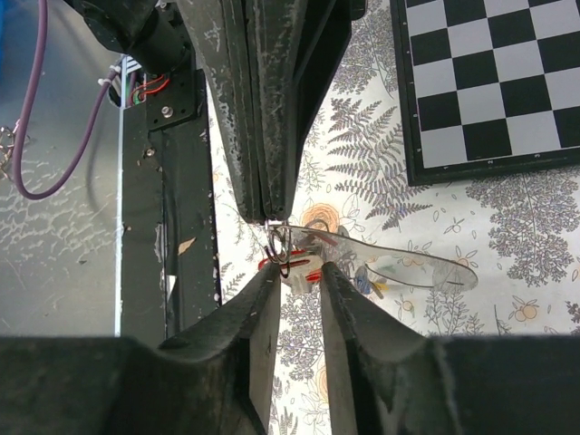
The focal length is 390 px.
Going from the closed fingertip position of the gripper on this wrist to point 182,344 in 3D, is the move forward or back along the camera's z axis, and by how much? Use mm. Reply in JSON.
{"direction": "back", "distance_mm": 77}

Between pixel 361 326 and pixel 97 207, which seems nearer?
pixel 361 326

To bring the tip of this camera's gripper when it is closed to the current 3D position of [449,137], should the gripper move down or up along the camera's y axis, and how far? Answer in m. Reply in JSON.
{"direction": "up", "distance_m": 0.091}

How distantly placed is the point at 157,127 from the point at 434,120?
0.326 metres

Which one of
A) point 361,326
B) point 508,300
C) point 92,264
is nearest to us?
point 361,326

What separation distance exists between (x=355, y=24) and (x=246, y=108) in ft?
1.288

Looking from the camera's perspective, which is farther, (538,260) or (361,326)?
(538,260)

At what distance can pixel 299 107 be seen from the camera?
0.123 m

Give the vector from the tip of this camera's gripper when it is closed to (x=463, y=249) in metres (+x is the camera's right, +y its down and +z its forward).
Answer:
(0.146, 0.008, 0.182)

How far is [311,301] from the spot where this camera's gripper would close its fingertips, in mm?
225

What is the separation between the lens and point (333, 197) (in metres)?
0.387

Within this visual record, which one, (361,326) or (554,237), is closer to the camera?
(361,326)

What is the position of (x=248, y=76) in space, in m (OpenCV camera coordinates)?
(-0.010, -0.036, 0.101)

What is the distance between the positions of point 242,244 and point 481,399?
38.5cm

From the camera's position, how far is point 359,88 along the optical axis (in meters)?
0.412

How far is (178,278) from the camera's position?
42.3 cm

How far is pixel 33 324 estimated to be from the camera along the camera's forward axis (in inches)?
18.73

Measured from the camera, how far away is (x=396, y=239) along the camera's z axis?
0.354m

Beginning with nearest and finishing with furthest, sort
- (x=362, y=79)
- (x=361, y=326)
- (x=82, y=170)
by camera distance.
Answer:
(x=361, y=326), (x=362, y=79), (x=82, y=170)

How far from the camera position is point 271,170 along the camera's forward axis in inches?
4.28

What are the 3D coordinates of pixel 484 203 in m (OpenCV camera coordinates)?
(0.170, -0.012, 0.335)

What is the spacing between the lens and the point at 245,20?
0.316 feet

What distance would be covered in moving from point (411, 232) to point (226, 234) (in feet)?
0.625

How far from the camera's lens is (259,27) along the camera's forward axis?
0.310ft

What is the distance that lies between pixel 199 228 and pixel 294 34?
355mm

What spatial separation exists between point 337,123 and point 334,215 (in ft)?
0.330

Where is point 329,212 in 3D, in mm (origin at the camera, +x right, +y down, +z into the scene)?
(39, -5, 384)
